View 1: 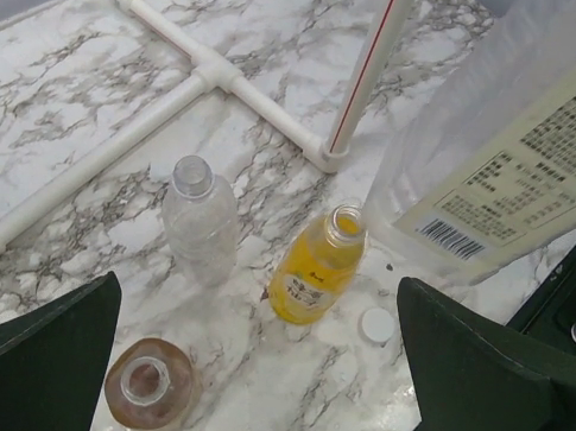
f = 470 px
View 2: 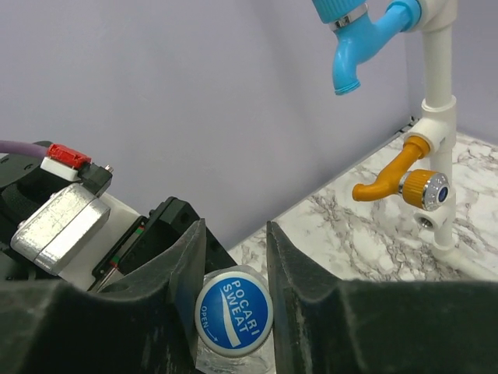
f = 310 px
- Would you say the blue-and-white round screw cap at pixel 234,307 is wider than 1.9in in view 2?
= Nope.
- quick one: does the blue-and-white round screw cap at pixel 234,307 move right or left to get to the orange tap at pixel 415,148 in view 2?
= right
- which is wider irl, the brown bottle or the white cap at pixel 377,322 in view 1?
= brown bottle
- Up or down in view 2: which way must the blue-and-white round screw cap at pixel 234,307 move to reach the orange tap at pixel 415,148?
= up
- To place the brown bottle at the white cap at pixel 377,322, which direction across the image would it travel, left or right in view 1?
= right
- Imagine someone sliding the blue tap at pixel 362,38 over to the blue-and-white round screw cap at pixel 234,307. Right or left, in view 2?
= left
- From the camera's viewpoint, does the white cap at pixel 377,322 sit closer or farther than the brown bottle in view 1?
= farther
